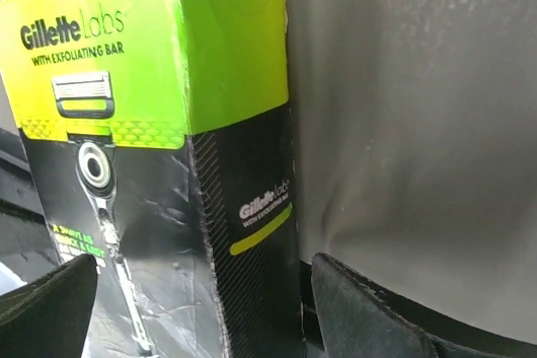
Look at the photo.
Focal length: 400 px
Query: Align with the box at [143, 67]: left or right?
[a] left
[b] right
Result: [a]
Query: How far forward of the tool tip is the box, along the tool axis?
[a] 1.8 centimetres
[b] 3.1 centimetres
Result: [a]
